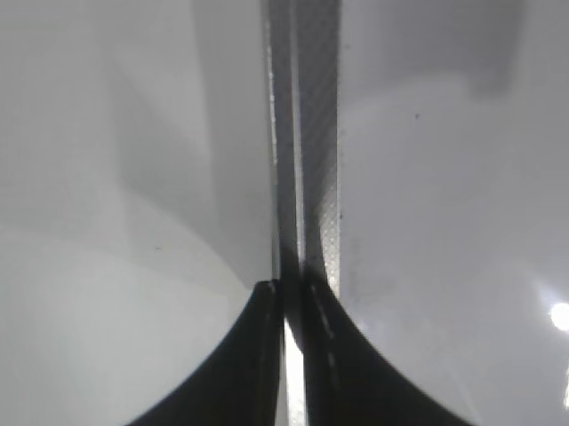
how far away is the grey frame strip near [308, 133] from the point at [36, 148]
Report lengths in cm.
distance from the point at [36, 148] to the grey frame strip near [308, 133] is roughly 6.5cm
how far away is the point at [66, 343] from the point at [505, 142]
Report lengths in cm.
distance from the point at [505, 142] to the point at [66, 343] is roughly 13.3cm
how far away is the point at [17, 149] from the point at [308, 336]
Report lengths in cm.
distance from the point at [308, 336] to the point at [17, 149] is roughly 8.1cm
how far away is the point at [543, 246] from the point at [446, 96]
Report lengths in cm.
distance from the point at [446, 96] to the point at [543, 246] is roughly 5.6cm
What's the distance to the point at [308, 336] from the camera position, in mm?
The point at [308, 336] has a depth from the camera of 99mm.
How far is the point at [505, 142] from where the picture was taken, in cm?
In this image, the depth of the point at [505, 142] is roughly 11.5cm.
